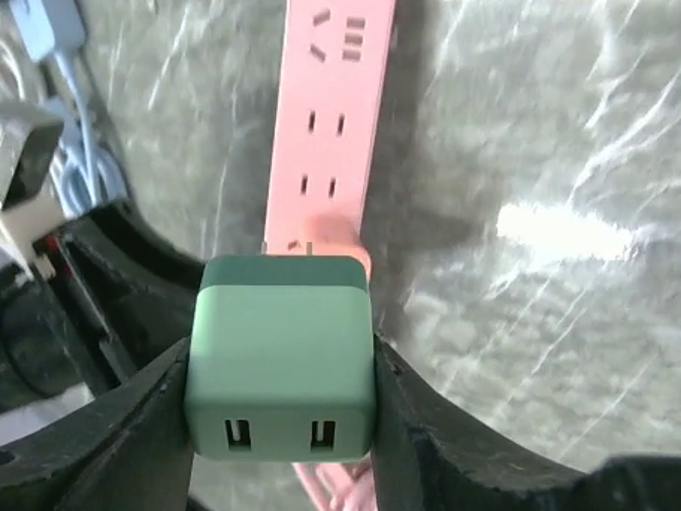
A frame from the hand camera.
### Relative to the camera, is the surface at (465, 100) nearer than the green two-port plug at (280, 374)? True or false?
False

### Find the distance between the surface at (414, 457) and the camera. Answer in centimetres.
I'd estimate 8.0 cm.

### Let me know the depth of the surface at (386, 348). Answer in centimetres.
Approximately 13.5 cm.

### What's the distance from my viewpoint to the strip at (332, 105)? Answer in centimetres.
It's about 24.6 cm away.

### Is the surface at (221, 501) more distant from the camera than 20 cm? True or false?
True

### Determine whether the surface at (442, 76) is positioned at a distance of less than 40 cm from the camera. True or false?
True

